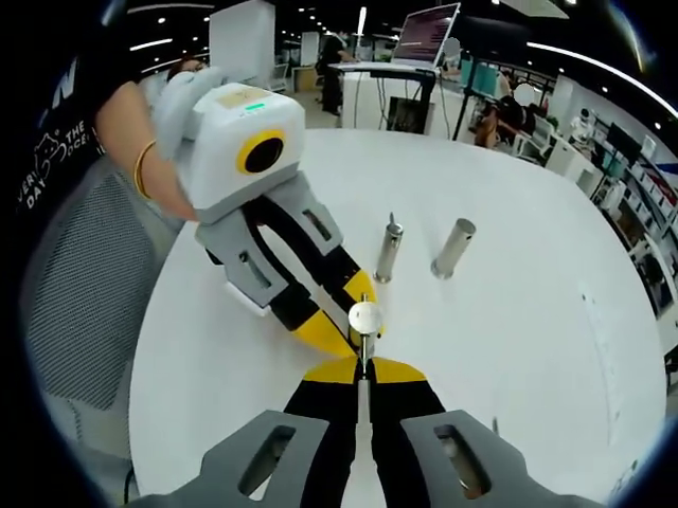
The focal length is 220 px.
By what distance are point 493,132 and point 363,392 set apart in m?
2.205

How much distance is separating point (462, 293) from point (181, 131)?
0.843ft

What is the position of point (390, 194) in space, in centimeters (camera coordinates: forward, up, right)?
(30.5, 9.1, 5.2)

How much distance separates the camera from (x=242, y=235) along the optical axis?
121 mm

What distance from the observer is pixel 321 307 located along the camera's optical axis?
192 millimetres

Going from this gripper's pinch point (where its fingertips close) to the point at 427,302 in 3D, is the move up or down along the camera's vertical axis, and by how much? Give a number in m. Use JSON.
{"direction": "up", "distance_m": 0.020}

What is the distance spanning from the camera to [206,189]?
8.6 centimetres

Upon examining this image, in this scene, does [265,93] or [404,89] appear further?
[404,89]

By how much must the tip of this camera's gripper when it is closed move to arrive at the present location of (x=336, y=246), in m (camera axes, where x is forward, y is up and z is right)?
(0.025, 0.070, -0.015)

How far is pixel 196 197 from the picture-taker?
8.8 centimetres

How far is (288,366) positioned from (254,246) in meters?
0.098

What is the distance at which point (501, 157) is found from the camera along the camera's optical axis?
1.610 ft

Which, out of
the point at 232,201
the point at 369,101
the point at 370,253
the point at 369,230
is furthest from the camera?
the point at 369,101

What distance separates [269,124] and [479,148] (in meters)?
0.618

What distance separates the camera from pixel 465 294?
207 mm

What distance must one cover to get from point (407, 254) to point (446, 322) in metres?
0.084

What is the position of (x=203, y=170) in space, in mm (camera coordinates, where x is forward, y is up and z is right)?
(79, 39, -67)

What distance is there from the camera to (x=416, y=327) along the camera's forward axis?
0.184 metres

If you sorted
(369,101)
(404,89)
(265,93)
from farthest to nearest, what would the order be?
(369,101) > (404,89) > (265,93)

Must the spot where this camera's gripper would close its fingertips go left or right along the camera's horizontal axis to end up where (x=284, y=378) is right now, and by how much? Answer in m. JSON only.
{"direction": "left", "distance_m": 0.057}

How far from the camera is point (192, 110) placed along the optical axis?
0.068 meters

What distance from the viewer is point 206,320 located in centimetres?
17.2

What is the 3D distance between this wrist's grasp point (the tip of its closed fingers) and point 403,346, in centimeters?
6.1

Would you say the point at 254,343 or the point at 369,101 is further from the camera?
the point at 369,101

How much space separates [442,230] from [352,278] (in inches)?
6.71

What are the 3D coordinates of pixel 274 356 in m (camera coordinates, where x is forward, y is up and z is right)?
(0.161, -0.079, -0.063)
